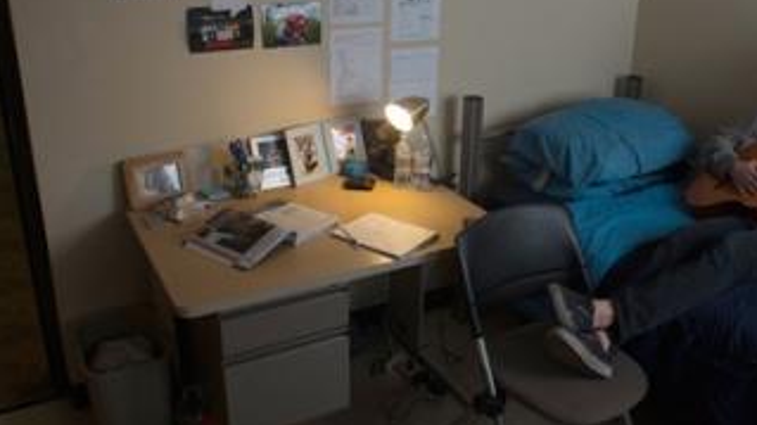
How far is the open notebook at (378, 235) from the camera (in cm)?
198.5
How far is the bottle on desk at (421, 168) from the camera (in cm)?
237.9
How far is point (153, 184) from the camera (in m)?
2.13
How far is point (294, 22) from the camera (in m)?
2.25
